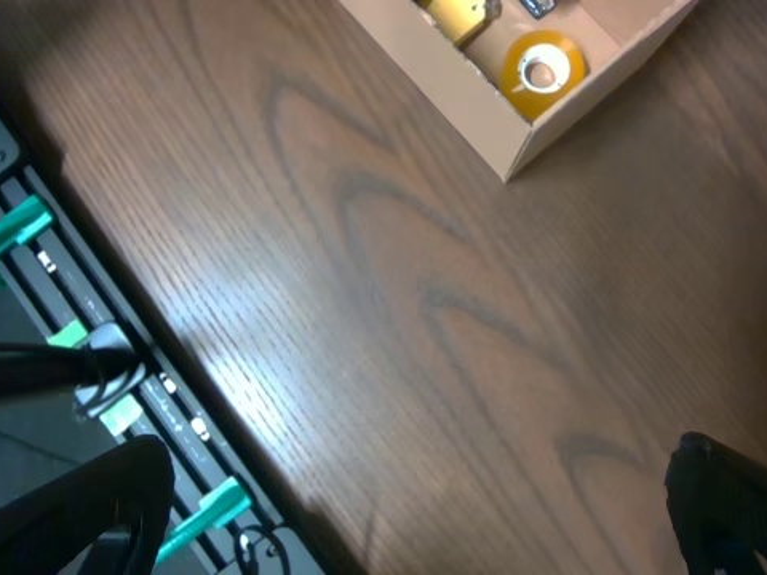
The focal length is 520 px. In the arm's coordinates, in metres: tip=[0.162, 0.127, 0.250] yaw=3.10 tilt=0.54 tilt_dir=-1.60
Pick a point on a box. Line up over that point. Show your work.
Box: at (500, 133)
Spot straight below the gripper: (418, 377)
Gap right in the image ≈ 0.047 m
Gap up in the image ≈ 0.144 m
Image right, in the arm's axes = (cos(yaw), sin(yaw)) = (cos(3.10), sin(3.10)) = (-0.999, 0.042)
Image up, in the arm's axes = (-sin(yaw), cos(yaw)) = (-0.042, -0.999)
Move = gap right × image right + gap up × image up = 0.047 × (-0.999, 0.042) + 0.144 × (-0.042, -0.999) = (-0.053, -0.142) m
Target = tip + move = (0.162, 0.127) + (-0.053, -0.142) = (0.109, -0.015) m
Length of the move = √((-0.053)² + (-0.142)²) = 0.152 m
Lined up to begin with (within 0.02 m)? 0.152 ≥ 0.02, so no
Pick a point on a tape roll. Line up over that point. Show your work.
Tape roll: at (547, 69)
Spot straight below the gripper: (418, 377)
Gap right in the image ≈ 0.089 m
Gap up in the image ≈ 0.213 m
Image right, in the arm's axes = (cos(yaw), sin(yaw)) = (cos(3.10), sin(3.10)) = (-0.999, 0.042)
Image up, in the arm's axes = (-sin(yaw), cos(yaw)) = (-0.042, -0.999)
Move = gap right × image right + gap up × image up = 0.089 × (-0.999, 0.042) + 0.213 × (-0.042, -0.999) = (-0.098, -0.209) m
Target = tip + move = (0.162, 0.127) + (-0.098, -0.209) = (0.064, -0.082) m
Length of the move = √((-0.098)² + (-0.209)²) = 0.231 m
Lined up to begin with (within 0.02 m)? 0.231 ≥ 0.02, so no
